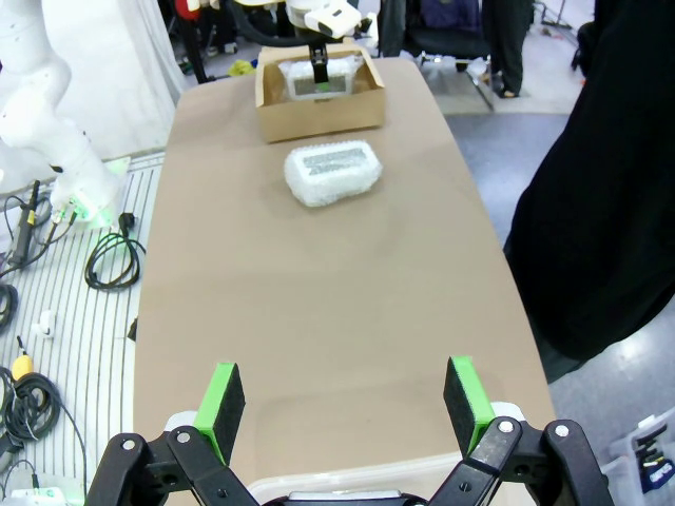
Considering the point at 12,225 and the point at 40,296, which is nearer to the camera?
the point at 40,296

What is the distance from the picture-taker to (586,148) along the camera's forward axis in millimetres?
476

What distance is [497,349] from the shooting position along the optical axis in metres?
0.51

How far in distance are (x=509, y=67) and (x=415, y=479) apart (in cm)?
244.3

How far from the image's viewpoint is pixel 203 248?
61.9 cm

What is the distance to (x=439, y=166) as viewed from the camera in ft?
2.26

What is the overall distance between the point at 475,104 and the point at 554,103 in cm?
66.1

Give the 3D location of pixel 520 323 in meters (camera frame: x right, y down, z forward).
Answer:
(0.271, 0.092, 0.522)

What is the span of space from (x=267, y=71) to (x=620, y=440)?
1730mm

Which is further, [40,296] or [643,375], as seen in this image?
[643,375]

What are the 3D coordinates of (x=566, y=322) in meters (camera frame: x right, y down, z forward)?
(0.410, 0.110, 0.599)

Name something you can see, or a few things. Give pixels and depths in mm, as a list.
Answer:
- bare table [316,306]: 557 mm
- box [316,114]: 690 mm

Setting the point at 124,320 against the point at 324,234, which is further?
the point at 124,320

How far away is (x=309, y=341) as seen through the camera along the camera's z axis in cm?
53.0

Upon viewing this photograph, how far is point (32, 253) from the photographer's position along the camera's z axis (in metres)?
0.80

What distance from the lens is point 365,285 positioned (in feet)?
1.87

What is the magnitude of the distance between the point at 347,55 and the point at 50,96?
65.1cm

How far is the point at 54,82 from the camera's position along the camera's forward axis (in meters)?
0.57
